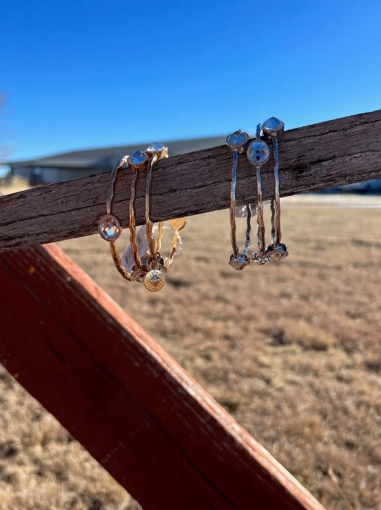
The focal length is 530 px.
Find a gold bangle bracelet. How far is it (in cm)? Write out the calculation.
Location: (113, 222)
Edge pixels: (118, 160), (125, 279)
Span in the image = sqrt((125 - 118)^2 + (279 - 160)^2) = 119 px
Real span: about 6.5 cm
Depth = focal length * real span / span in the image = 530 * 6.5 / 119 = 28.9 cm
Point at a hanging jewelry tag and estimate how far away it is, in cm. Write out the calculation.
Location: (140, 247)
Edge pixels: (124, 269), (145, 225)
Span in the image = sqrt((145 - 124)^2 + (269 - 225)^2) = 49 px
Real span: about 3.1 cm
Depth = focal length * real span / span in the image = 530 * 3.1 / 49 = 33.5 cm
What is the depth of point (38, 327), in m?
0.396
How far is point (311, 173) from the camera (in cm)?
26.7
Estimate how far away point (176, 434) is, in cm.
39.4
